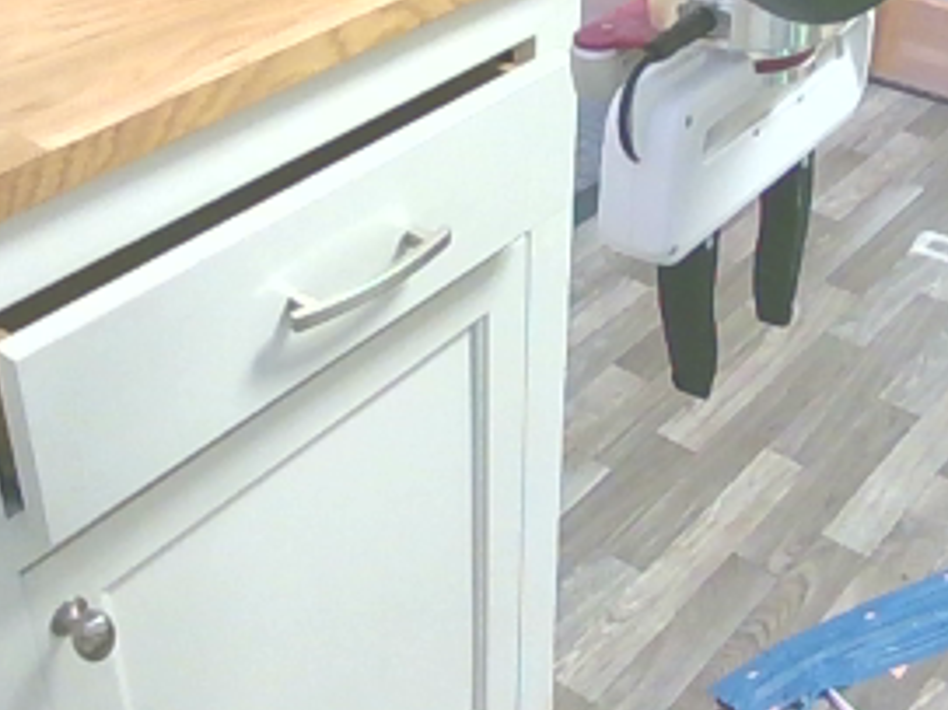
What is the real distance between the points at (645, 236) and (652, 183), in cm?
2.4
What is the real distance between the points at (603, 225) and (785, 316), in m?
0.170
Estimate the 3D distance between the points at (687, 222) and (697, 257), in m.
0.041
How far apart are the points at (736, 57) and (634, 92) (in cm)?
6.1
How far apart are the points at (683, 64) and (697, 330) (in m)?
0.138
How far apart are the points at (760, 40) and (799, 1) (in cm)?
12.2
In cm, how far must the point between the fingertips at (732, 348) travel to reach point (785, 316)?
3.5
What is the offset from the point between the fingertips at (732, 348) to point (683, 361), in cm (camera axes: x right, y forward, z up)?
-3.0, -3.0, -0.3
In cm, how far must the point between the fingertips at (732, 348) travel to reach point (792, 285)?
4.6
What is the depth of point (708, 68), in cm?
56.9
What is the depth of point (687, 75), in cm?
56.3
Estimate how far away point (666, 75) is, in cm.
56.3
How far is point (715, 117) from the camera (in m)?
0.580
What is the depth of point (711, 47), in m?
0.580
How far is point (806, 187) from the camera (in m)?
0.681
